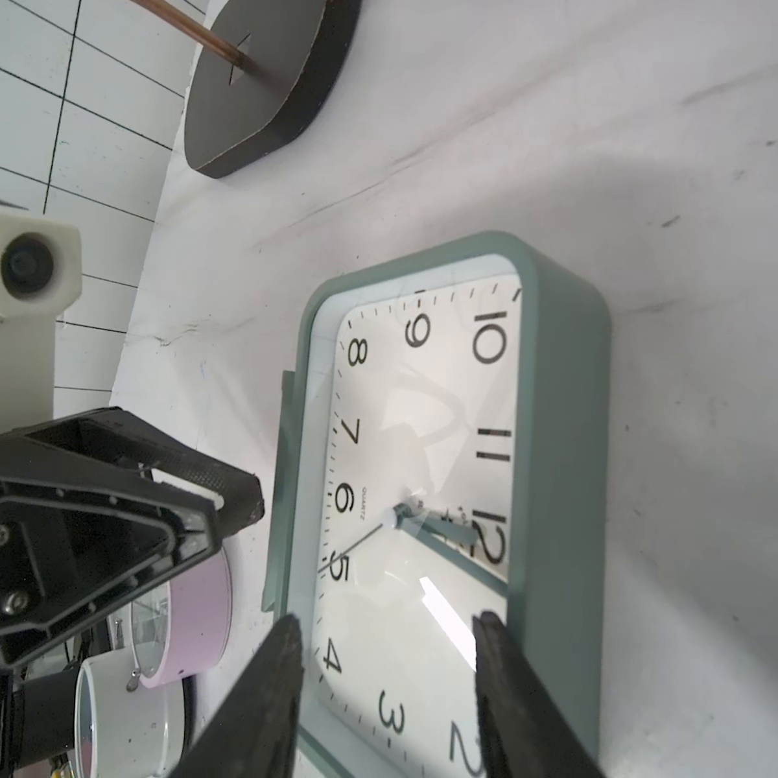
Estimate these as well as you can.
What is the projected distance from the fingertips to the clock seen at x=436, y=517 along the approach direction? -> 3.3 centimeters
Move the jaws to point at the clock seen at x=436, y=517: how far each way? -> 1.2 centimeters to the right; 0.2 centimeters up
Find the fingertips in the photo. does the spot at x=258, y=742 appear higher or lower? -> lower
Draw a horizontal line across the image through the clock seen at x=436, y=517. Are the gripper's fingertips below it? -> yes
